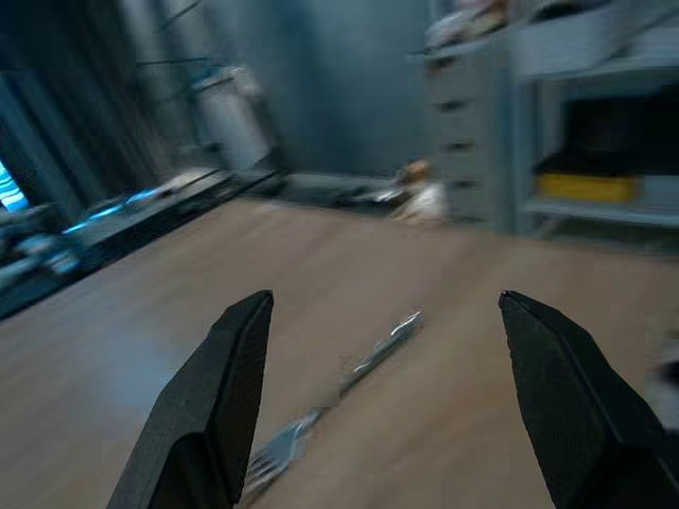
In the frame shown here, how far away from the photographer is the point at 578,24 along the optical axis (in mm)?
987

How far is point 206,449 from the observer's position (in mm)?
67

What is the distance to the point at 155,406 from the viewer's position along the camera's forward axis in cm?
7.1

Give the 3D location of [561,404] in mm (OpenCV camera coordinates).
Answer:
(39, 27, 76)

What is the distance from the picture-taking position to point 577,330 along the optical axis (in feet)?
0.268

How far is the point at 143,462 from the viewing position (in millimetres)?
64

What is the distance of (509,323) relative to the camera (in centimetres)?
10.3

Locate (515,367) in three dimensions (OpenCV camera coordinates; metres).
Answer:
(0.040, 0.027, 0.099)

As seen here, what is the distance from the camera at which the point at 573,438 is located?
0.071 m

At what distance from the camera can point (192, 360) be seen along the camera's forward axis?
0.250 ft

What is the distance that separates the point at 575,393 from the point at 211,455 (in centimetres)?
6.1

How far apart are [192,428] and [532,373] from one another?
6.6 cm

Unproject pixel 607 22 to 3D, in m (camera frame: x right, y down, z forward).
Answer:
(0.598, -0.508, 0.962)

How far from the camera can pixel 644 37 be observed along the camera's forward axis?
0.952m
